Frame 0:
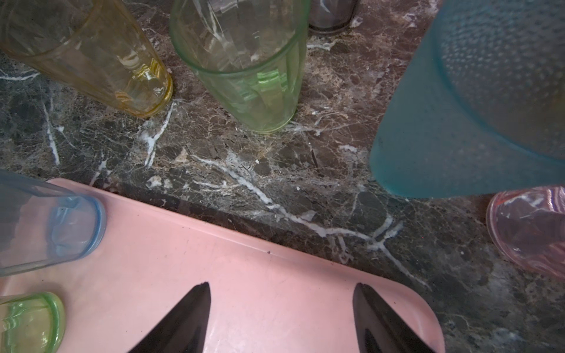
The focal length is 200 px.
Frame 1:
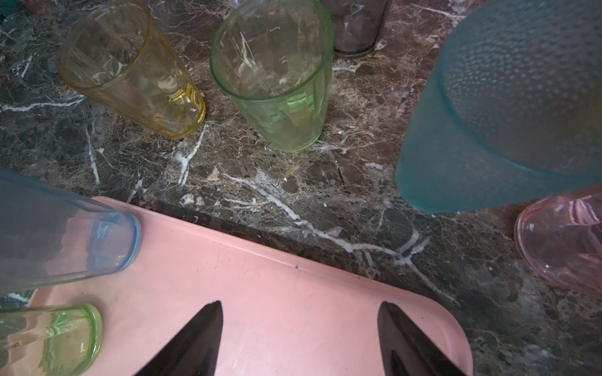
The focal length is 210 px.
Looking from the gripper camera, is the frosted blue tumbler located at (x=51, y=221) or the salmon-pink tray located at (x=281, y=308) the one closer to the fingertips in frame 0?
salmon-pink tray
